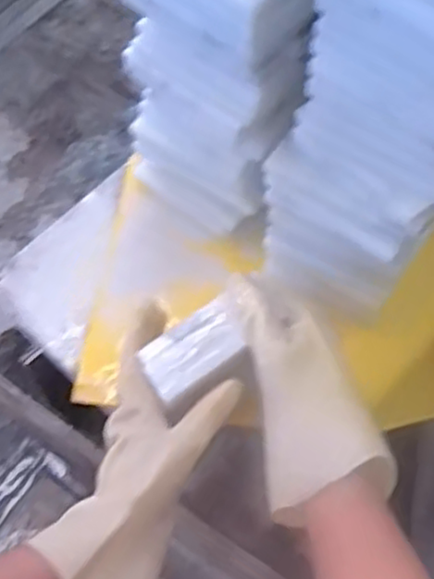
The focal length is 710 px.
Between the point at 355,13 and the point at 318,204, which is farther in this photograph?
the point at 318,204

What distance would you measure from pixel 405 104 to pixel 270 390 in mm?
197

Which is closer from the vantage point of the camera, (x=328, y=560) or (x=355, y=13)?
(x=355, y=13)

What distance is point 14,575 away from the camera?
41.6 centimetres

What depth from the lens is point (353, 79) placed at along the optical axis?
37.8 cm

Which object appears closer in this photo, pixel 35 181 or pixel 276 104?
pixel 276 104

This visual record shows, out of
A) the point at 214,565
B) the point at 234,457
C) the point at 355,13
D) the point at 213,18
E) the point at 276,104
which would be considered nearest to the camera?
the point at 355,13

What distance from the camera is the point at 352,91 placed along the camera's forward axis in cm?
38.6

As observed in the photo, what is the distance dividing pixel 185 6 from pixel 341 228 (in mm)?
173

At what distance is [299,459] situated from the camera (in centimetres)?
44.0

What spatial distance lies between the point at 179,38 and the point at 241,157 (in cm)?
11.0

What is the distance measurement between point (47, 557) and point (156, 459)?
0.083m

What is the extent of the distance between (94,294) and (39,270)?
2.20 inches

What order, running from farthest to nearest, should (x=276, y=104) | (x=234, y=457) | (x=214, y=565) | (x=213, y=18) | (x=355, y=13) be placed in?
(x=214, y=565) → (x=234, y=457) → (x=276, y=104) → (x=213, y=18) → (x=355, y=13)

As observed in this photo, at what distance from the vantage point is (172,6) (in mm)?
406

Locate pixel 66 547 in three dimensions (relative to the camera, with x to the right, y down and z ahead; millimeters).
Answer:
(-88, 149, 431)

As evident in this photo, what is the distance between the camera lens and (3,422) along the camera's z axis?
1.353 m

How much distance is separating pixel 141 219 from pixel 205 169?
0.113m

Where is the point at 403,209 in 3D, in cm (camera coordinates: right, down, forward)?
(10.8, -4.7, 41.2)

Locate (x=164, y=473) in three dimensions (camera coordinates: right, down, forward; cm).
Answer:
(-3.3, 11.2, 45.3)

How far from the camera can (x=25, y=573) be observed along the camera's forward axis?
0.418 m

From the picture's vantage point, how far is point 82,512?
0.452 meters

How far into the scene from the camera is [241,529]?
541 millimetres
